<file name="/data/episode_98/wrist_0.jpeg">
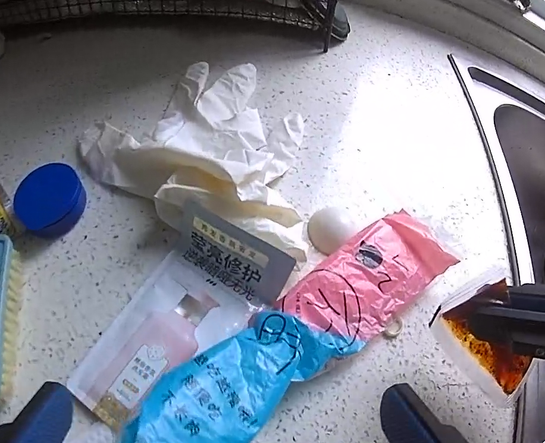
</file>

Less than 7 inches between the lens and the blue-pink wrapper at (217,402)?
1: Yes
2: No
1
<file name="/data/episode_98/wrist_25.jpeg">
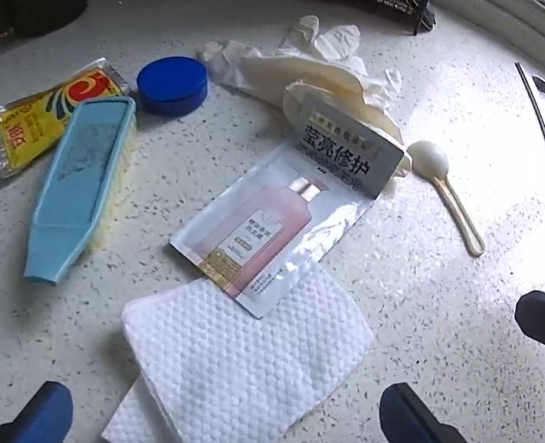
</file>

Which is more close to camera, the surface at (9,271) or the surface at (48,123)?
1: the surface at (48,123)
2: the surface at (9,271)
2
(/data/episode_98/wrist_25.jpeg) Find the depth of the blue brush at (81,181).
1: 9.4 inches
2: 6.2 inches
2
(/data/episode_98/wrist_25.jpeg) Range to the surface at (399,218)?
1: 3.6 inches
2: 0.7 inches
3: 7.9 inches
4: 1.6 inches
3
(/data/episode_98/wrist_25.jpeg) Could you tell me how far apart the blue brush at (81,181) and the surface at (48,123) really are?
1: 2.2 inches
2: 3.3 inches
2
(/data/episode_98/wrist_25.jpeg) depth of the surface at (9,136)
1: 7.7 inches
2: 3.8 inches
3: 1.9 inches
1
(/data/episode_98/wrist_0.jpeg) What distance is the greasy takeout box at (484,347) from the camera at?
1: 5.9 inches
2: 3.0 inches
1
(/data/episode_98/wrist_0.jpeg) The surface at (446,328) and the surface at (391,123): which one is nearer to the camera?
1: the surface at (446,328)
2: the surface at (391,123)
1
